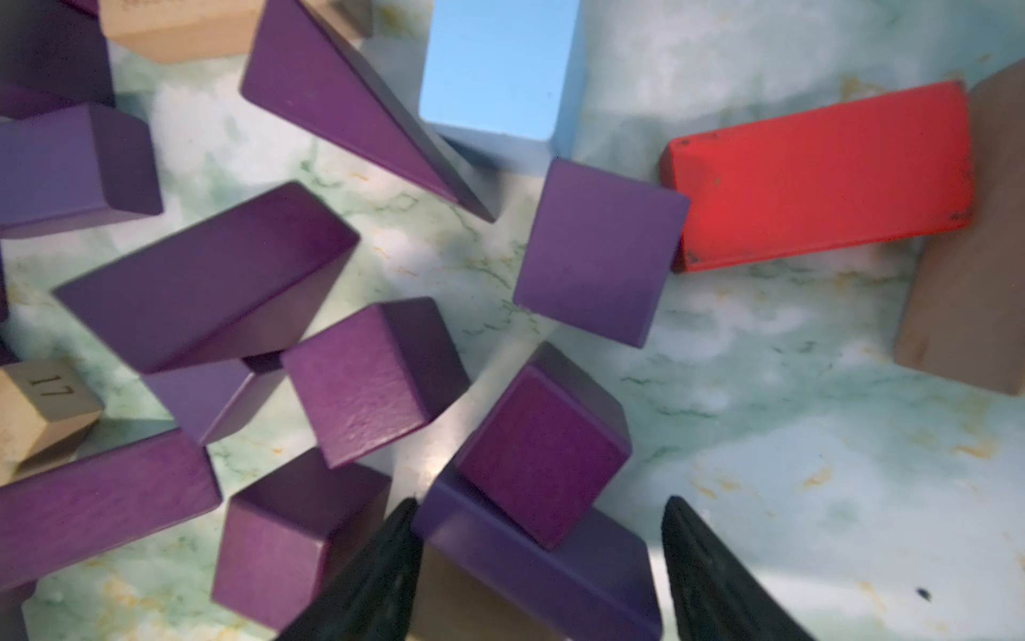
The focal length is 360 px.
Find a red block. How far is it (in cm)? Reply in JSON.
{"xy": [821, 178], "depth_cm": 8.3}
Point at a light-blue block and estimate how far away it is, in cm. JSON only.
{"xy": [499, 67], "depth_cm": 7.6}
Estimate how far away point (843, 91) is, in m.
0.094
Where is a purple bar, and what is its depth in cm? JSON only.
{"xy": [554, 572], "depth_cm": 8.2}
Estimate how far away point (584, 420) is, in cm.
8.0
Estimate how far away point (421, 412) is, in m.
0.085
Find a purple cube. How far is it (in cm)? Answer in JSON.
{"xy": [543, 454], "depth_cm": 8.2}
